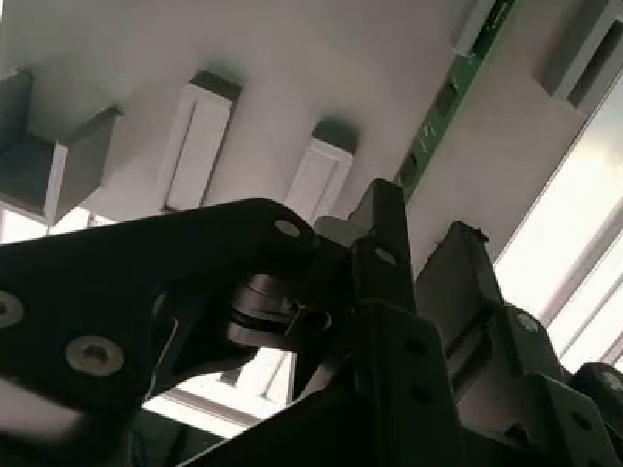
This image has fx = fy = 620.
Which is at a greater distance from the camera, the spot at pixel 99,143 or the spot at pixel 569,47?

spot at pixel 99,143

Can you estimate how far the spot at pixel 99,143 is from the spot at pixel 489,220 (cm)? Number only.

15.2

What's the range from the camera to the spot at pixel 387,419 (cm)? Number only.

7.5

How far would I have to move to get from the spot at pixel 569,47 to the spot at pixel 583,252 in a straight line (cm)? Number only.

9.3

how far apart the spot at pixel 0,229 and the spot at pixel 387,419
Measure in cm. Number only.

25.8

